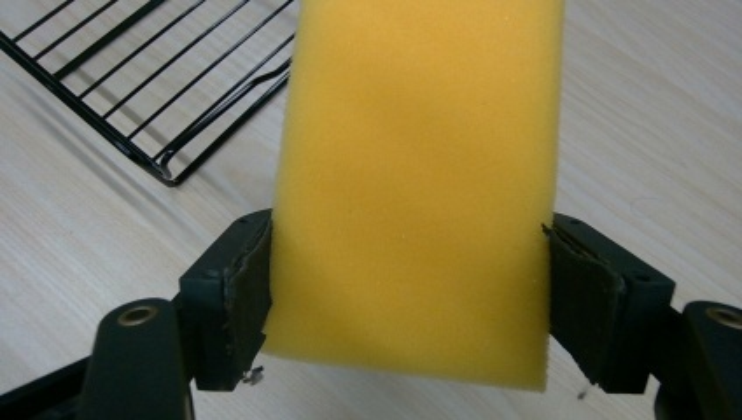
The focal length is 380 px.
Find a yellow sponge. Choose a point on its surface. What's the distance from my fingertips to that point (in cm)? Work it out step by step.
Where the fingertips would meet: at (400, 231), depth ≈ 11.2 cm
Yellow sponge: at (415, 191), depth ≈ 9.0 cm
Forward = object depth − fingertip depth = 9.0 − 11.2 = -2.2 cm
Right of the fingertips ≈ 0.2 cm
Down from the fingertips ≈ -1.1 cm
Straight-line distance = √(forward² + right² + down²) = √((-2.2)² + 0.2² + (-1.1)²) = 2.5 cm
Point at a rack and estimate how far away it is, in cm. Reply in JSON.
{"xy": [161, 67], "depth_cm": 23.6}
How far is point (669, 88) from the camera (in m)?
0.258
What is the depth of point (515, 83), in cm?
9.0
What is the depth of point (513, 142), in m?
0.089
